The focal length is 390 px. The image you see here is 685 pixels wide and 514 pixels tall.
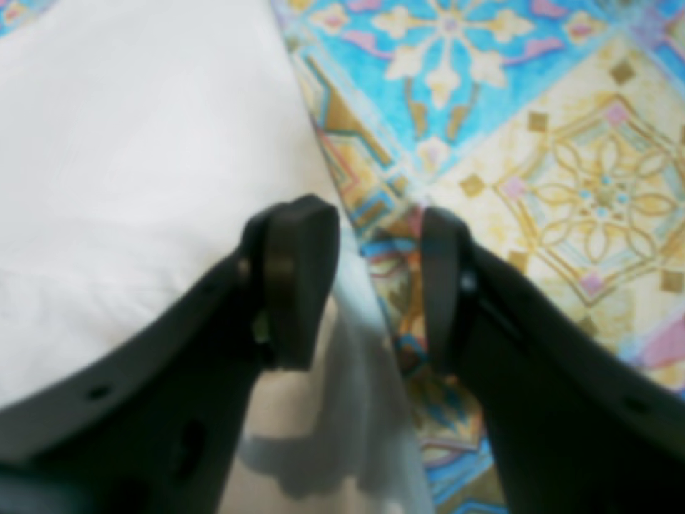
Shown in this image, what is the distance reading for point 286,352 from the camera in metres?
0.094

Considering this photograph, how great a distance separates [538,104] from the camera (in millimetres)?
146

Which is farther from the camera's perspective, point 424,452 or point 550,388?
point 424,452

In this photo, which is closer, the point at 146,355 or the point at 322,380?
the point at 146,355

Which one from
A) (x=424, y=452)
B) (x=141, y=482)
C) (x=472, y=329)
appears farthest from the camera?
(x=424, y=452)

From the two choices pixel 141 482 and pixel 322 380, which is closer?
pixel 141 482

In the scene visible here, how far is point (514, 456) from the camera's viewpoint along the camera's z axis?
0.249 feet

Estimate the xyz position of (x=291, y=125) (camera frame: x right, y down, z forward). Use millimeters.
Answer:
(-21, -54, 161)

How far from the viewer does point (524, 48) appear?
149mm

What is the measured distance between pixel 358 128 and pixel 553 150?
0.075 metres

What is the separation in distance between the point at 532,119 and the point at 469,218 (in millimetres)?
45

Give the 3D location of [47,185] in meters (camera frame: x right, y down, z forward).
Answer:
(-0.128, -0.031, 0.176)

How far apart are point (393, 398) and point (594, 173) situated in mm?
113

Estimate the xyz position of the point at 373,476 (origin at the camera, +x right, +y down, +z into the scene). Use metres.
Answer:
(0.012, 0.082, 0.145)

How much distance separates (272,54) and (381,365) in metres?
0.134

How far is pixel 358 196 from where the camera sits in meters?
0.154

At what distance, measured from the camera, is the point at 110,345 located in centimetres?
16.5

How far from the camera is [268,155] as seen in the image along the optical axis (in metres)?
0.161

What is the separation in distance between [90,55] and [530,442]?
22.0 centimetres

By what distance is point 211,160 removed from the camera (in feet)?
0.541

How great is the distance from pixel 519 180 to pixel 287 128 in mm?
93

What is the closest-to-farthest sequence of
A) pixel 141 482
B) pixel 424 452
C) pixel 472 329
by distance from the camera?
pixel 141 482 → pixel 472 329 → pixel 424 452

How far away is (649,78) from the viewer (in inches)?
5.56
